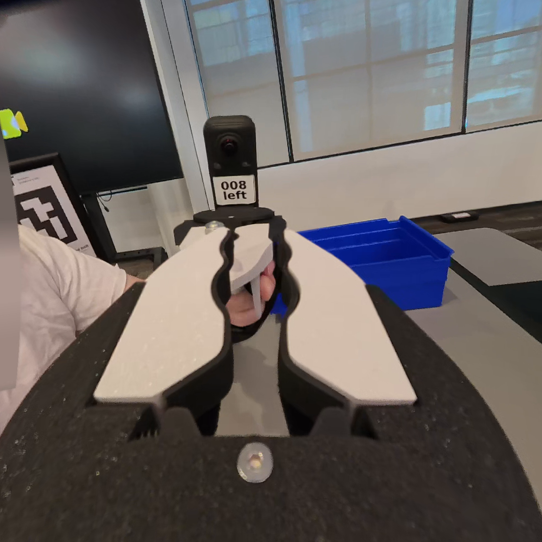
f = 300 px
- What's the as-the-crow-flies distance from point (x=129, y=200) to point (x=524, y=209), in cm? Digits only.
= 380.1
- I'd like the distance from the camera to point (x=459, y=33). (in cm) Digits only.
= 239.5
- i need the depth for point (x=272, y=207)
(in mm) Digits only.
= 2943
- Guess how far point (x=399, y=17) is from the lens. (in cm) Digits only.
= 235.4
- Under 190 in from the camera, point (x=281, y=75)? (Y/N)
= Y.
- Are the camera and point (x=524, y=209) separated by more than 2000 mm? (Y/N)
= Y.
